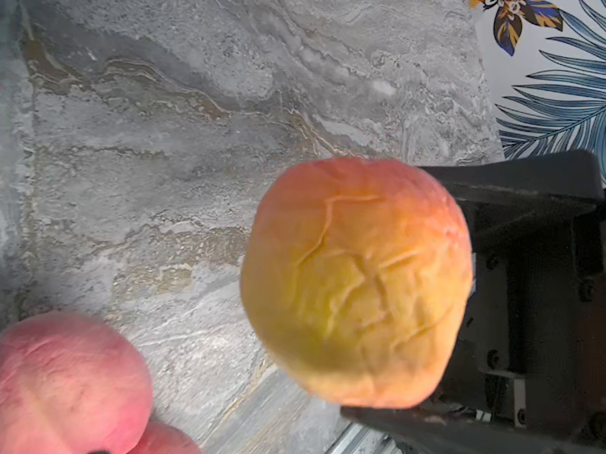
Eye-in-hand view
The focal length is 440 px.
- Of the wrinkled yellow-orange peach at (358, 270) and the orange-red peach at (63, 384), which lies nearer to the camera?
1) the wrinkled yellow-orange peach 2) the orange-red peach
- 1
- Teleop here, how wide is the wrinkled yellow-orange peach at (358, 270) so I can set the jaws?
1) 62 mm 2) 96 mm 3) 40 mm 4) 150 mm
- 1
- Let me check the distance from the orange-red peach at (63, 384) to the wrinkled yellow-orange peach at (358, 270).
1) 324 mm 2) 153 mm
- 2
